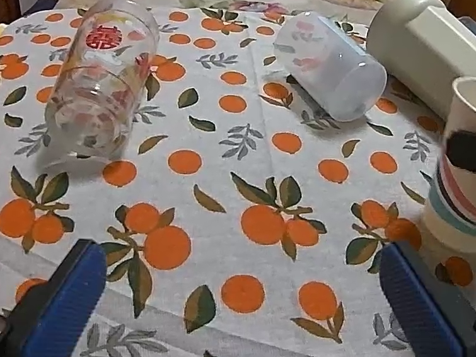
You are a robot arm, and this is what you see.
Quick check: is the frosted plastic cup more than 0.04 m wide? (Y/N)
Y
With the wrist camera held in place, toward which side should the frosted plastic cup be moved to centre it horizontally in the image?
left
